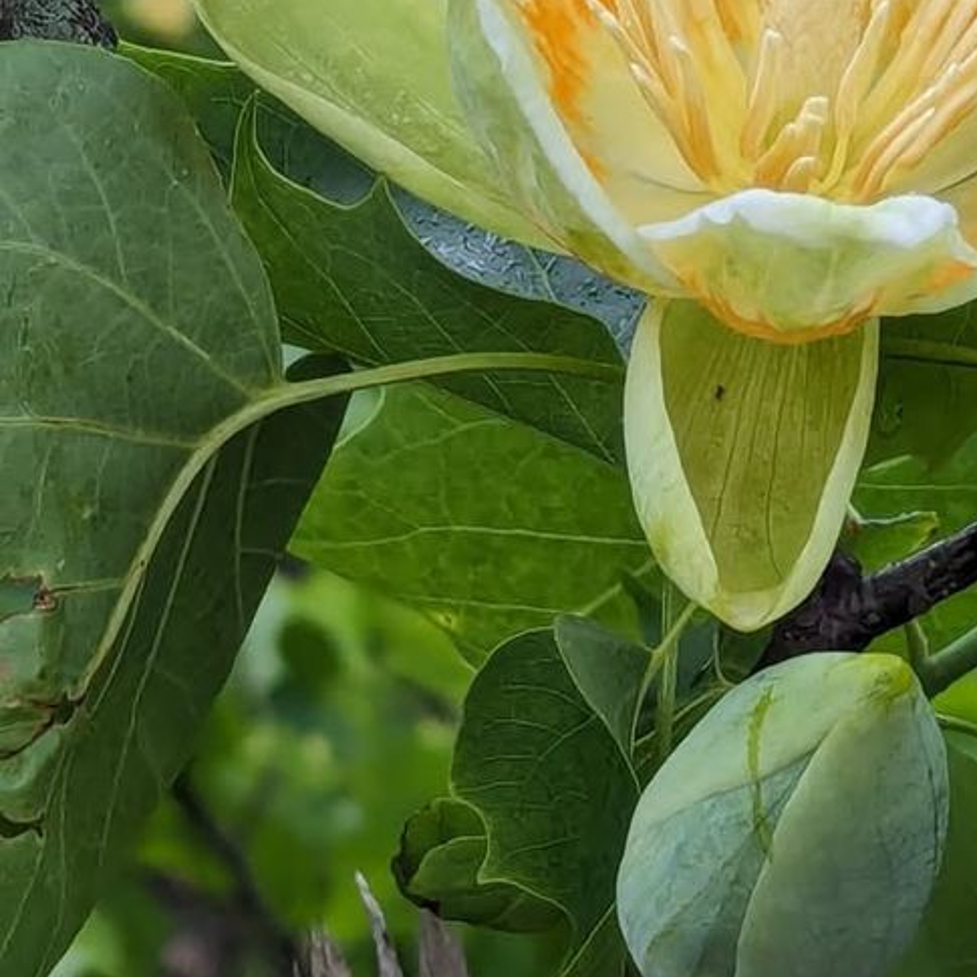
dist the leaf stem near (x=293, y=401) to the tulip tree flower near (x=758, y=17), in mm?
Somewhere around 40 mm.
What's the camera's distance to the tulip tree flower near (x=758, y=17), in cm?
I'd estimate 25.4 cm.
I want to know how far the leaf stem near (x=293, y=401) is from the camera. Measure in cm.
25.1 cm, roughly.
